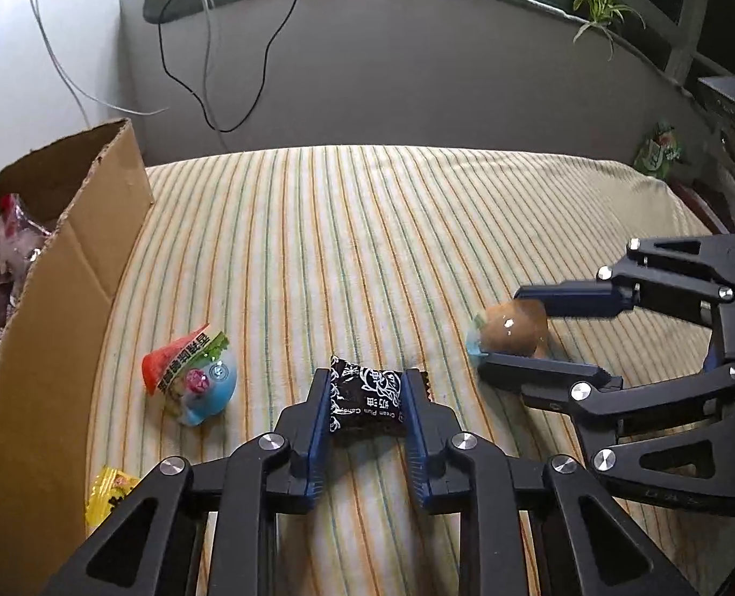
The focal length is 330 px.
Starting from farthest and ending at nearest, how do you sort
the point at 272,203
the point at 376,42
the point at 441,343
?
the point at 376,42
the point at 272,203
the point at 441,343

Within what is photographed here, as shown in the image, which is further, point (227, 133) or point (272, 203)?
point (227, 133)

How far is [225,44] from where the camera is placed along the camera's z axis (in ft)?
1.230

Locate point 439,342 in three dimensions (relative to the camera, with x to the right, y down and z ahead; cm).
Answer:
(3.2, 2.0, 14.4)

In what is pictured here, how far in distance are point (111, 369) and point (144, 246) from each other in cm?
8.0

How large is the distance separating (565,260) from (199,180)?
257mm

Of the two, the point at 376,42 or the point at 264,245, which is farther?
the point at 376,42

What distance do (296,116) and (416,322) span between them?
514 mm

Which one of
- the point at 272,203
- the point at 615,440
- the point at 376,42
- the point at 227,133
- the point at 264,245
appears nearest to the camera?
the point at 615,440

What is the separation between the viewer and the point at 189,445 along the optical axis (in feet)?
0.343

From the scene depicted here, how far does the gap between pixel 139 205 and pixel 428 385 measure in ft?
0.645

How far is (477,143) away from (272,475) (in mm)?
685

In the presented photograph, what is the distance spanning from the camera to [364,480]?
10.5cm

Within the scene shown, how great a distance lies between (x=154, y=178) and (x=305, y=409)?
223mm

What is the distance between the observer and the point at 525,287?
0.491 ft

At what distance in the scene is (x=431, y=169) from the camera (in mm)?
230

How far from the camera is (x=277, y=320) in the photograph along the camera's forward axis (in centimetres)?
14.3

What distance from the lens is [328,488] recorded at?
0.101m

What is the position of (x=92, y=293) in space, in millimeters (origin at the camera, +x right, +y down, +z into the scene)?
(-127, -2, 114)

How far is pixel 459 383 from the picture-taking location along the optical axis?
132 millimetres

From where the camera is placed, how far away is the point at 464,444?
0.249 feet

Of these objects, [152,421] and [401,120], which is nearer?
[152,421]

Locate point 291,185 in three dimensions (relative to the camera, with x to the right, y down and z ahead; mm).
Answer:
(-50, -74, 204)
